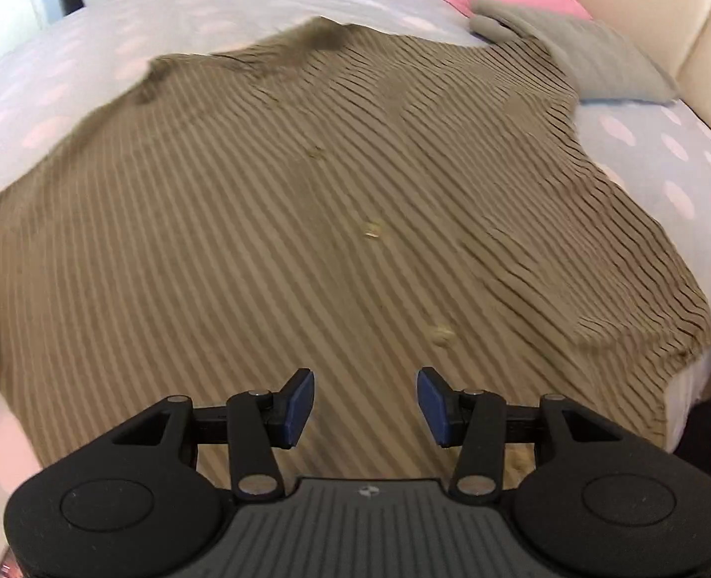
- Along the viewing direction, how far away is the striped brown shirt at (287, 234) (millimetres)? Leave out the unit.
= 268
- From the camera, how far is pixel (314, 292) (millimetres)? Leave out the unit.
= 248
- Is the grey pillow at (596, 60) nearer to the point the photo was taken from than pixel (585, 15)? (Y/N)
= Y.
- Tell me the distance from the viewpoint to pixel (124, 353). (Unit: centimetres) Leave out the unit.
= 21.6
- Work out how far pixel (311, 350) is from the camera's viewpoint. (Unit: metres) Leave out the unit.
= 0.230
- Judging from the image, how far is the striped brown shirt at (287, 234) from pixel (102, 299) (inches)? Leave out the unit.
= 6.1
